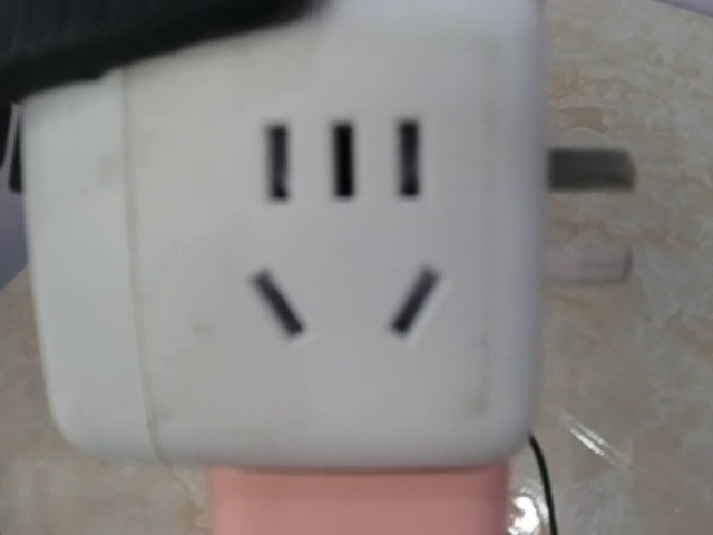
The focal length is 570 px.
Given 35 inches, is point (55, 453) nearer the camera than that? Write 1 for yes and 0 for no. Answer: 1
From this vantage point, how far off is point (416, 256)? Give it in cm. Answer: approx. 5.2 centimeters
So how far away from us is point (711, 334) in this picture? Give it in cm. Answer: approx. 29.4 centimeters
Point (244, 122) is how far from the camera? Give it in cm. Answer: approx. 5.1 centimeters
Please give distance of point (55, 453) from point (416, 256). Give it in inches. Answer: approx. 15.6 inches
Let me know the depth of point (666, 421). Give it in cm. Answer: approx. 27.5 centimeters
